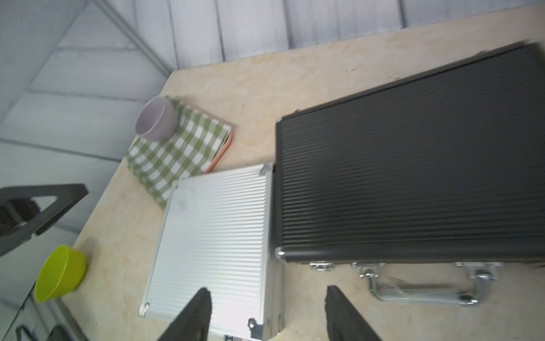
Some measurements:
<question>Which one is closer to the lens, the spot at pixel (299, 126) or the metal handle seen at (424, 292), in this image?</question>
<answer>The metal handle seen at (424, 292)</answer>
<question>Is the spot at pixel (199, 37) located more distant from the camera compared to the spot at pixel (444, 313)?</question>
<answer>Yes</answer>
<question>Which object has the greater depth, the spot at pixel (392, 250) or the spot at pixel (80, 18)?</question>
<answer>The spot at pixel (80, 18)</answer>
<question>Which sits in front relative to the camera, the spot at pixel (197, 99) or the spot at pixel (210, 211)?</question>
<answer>The spot at pixel (210, 211)</answer>
